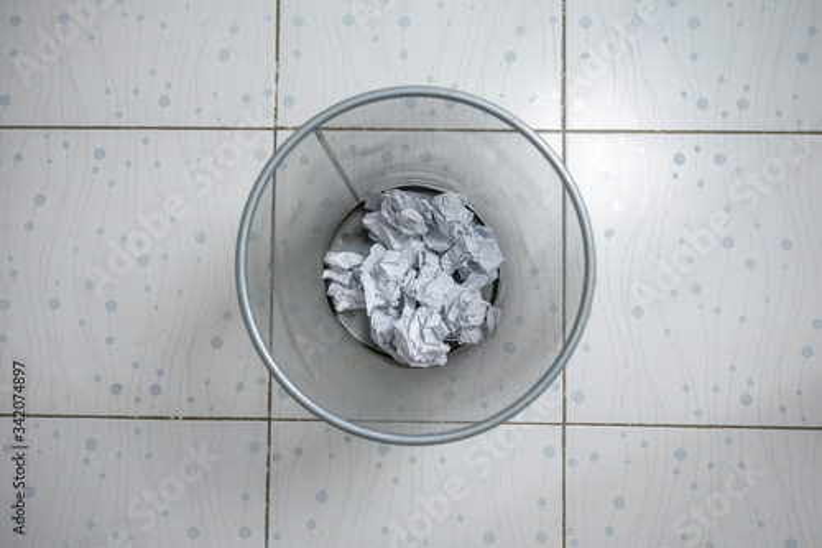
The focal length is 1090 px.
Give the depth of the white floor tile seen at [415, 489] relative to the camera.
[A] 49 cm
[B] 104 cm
B
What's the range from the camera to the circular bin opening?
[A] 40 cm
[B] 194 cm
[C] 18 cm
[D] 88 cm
D
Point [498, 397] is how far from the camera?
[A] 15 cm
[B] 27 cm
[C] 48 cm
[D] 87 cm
D
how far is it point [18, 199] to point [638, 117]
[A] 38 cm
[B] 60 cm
B
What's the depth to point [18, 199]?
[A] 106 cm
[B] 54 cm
A
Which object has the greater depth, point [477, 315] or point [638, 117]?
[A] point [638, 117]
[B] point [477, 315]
A
